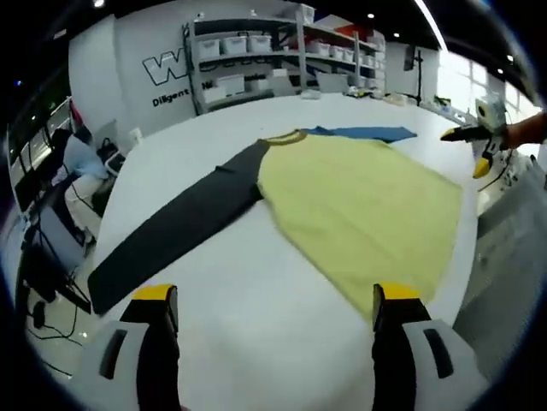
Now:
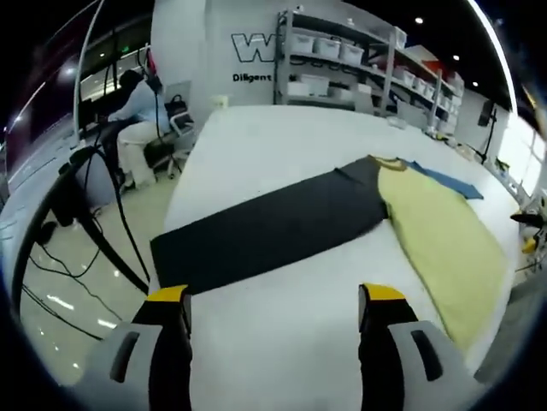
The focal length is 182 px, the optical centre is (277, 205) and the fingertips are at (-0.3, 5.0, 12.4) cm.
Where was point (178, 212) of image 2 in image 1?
[101, 247]
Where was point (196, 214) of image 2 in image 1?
[112, 245]
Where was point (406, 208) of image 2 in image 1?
[287, 180]
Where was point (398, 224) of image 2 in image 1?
[271, 202]
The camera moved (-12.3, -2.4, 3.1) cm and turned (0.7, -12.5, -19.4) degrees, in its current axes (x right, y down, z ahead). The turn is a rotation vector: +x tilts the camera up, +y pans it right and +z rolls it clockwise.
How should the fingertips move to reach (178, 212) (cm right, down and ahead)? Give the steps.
In image 1: (101, 247)
Lens distortion: too large to triangulate
Depth ≈ 22.3 cm
Right of the camera ≈ -13.6 cm
Down from the camera ≈ 1.0 cm
From the fingertips = (right, down, depth) - fingertips = (-13.6, 1.0, 22.3) - (-0.3, 5.0, 12.4) = (-13.3, -4.0, 9.9) cm
If I closed now, would that point be between the fingertips? no
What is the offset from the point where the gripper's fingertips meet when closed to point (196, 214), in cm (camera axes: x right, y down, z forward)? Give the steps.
In image 1: (112, 245)
Lens distortion: too large to triangulate
Depth ≈ 22.3 cm
Right of the camera ≈ -10.7 cm
Down from the camera ≈ 1.2 cm
From the fingertips = (right, down, depth) - fingertips = (-10.7, 1.2, 22.3) - (-0.3, 5.0, 12.4) = (-10.4, -3.8, 9.9) cm
If I closed now, would that point be between the fingertips? no
